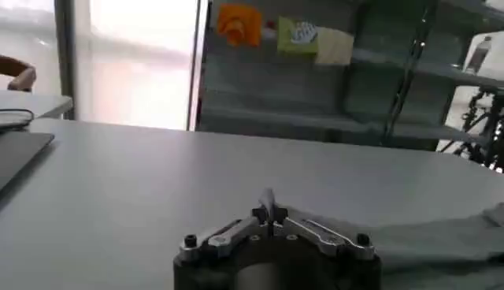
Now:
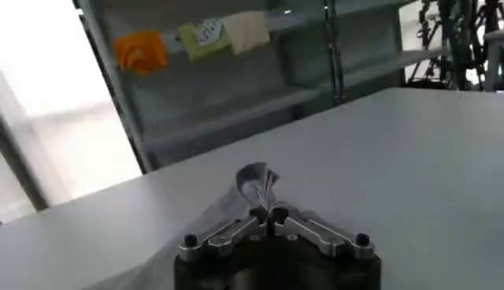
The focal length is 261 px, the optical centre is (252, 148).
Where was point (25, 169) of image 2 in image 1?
[71, 81]
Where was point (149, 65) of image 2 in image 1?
[241, 39]
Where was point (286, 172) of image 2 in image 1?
[379, 186]
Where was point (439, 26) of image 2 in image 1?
[486, 117]
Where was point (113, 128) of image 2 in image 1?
[164, 79]
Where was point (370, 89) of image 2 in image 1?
[402, 146]
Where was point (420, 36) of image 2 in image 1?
[465, 119]
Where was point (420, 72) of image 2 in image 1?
[450, 149]
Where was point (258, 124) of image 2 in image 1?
[295, 133]
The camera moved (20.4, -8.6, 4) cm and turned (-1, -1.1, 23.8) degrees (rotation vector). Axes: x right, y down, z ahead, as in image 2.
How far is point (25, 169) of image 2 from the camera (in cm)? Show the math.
Match in image 1: (71, 81)
Lens distortion: small
With the camera's turn undone = (71, 81) rotated by (1, 1.1, -23.8) degrees = (66, 154)
Disparity in x = 66 − 25 = 41 px
Pixels from centre = 66 − 252 = -186 px
Depth = (focal length × move right − pixels from centre × move ahead) / disparity = (261 × 20.4 − (-186) × 4) / 41 = (5324.4 − (-744)) / 41 = 6068.4 / 41 = 148.0 cm
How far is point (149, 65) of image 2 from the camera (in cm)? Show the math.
Match in image 1: (241, 39)
Lens distortion: small
With the camera's turn undone = (241, 39) rotated by (1, 1.1, -23.8) degrees = (202, 47)
Disparity in x = 202 − 149 = 53 px
Pixels from centre = 202 − 252 = -50 px
Depth = (focal length × move right − pixels from centre × move ahead) / disparity = (261 × 20.4 − (-50) × 4) / 53 = (5324.4 − (-200)) / 53 = 5524.4 / 53 = 104.2 cm
